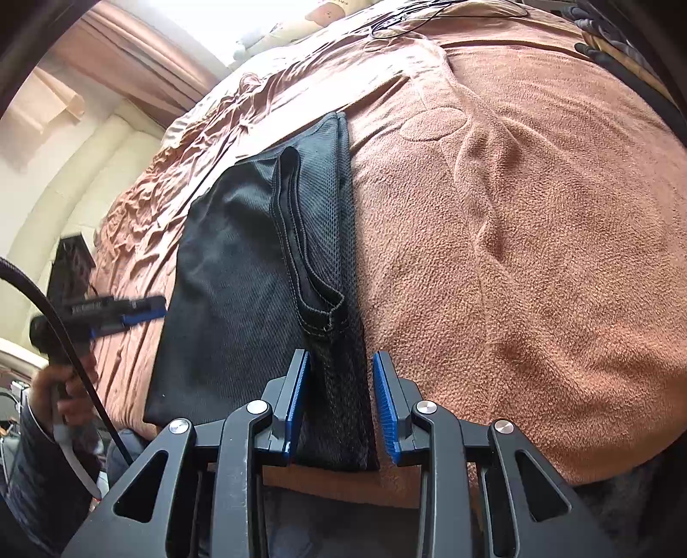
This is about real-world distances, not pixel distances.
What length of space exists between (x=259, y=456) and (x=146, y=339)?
31.9 cm

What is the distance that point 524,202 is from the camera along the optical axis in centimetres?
10.4

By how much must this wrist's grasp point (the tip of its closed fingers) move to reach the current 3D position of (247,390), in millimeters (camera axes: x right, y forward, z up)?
(-55, 15, -21)

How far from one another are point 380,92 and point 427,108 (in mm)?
81

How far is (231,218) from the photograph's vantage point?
22.2 cm

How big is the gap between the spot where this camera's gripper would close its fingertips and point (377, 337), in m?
0.025

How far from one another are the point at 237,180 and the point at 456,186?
0.687 ft

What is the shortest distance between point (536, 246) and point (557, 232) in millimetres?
14

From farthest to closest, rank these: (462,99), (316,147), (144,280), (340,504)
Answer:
(144,280), (316,147), (462,99), (340,504)

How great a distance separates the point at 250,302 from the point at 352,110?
21.3cm

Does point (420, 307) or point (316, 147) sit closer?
point (420, 307)

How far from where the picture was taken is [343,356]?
11.6 centimetres

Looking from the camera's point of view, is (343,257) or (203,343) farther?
(203,343)

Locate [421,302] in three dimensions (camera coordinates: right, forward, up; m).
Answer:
(0.036, 0.115, -0.004)

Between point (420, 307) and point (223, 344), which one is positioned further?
point (223, 344)

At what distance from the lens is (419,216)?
0.135 metres

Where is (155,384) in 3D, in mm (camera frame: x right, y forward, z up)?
(-174, 197, -86)

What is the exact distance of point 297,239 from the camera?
157mm

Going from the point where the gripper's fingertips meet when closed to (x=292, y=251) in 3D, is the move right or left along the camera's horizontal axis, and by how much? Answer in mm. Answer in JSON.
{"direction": "left", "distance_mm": 29}

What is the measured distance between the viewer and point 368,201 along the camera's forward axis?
6.32 inches

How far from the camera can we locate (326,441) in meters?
0.104

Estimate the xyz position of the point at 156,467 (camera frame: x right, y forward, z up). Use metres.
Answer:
(-0.052, 0.050, -0.049)

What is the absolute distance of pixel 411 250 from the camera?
129mm

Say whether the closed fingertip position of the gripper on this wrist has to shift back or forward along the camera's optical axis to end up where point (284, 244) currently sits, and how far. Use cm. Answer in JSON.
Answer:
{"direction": "forward", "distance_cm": 3.3}

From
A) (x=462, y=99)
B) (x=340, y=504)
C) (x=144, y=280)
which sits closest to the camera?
(x=340, y=504)

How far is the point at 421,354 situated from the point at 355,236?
0.258 feet

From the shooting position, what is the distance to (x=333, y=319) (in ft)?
0.399
